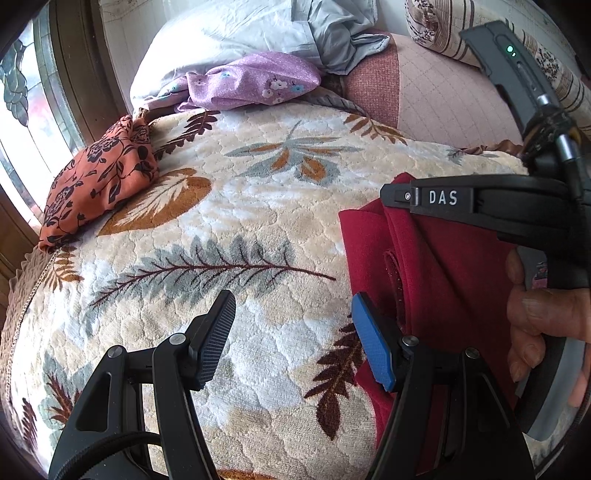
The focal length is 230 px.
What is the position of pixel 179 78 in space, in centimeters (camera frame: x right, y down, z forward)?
(-22.8, -32.9, 32.8)

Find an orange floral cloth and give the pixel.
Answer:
(99, 177)

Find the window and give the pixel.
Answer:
(22,110)

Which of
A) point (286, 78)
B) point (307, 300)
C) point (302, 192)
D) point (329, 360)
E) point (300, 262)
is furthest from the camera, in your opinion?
point (286, 78)

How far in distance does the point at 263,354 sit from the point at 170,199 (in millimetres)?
205

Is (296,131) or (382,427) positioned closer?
(382,427)

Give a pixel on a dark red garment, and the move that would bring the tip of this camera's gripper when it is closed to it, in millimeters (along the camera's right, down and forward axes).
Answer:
(454, 266), offset (121, -16, 8)

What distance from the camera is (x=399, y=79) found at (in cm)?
30.1

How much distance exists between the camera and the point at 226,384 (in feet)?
0.427

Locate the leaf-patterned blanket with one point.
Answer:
(240, 206)

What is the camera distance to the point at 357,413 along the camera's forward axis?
0.115m

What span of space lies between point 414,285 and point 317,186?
6.05 inches

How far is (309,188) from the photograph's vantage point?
0.239m

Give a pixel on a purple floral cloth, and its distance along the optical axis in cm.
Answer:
(255, 79), 28.2 cm

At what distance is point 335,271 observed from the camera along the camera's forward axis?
0.600 feet

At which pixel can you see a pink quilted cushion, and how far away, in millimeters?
(443, 96), 289 millimeters

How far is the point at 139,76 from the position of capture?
1.250 feet

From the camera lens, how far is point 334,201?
0.224 metres

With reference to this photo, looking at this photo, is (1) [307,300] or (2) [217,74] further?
(2) [217,74]

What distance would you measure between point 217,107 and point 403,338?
0.376 meters

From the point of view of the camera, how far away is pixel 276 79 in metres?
0.283

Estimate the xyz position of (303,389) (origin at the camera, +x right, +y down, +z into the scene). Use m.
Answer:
(0.007, 0.098, 0.128)

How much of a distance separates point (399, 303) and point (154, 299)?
194 millimetres
